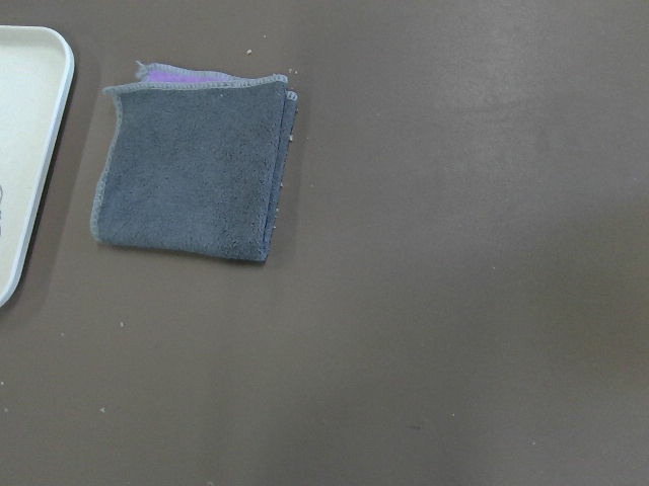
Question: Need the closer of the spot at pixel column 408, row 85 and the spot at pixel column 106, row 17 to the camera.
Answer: the spot at pixel column 408, row 85

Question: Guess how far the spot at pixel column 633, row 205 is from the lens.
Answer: 10.7 in

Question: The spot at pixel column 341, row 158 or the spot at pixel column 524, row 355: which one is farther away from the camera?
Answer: the spot at pixel column 341, row 158

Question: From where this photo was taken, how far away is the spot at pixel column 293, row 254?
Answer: 11.9 in

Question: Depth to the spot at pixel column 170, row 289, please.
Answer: 12.3 in

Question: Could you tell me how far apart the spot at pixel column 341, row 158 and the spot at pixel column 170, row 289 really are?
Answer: 5.6 in

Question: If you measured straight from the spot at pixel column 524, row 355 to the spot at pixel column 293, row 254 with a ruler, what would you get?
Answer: 5.9 in

